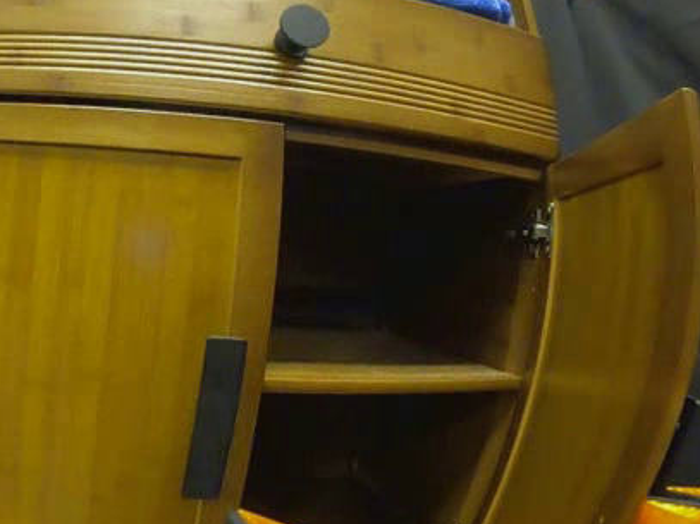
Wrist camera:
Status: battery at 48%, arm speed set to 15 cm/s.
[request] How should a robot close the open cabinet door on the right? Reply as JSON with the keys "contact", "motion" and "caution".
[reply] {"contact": "outer face of the door, near the edge away from the hinge", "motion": "push gently so it swings in an arc towards the cabinet", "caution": "keep the gripper clear of the gap as it shuts"}
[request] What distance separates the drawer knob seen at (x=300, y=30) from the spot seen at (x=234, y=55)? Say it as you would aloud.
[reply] six centimetres
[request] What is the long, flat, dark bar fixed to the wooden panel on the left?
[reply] It is the handle of the closed cabinet door.
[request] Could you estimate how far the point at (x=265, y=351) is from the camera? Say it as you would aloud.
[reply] forty-two centimetres
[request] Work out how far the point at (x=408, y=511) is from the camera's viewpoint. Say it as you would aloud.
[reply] seventy centimetres
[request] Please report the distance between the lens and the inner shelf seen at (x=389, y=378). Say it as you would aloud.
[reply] fifty centimetres
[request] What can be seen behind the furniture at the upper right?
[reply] There is a dark, greyish cloth-like backdrop behind it.
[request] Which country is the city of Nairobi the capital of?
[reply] Nairobi is the capital of Kenya.
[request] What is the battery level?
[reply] 48%
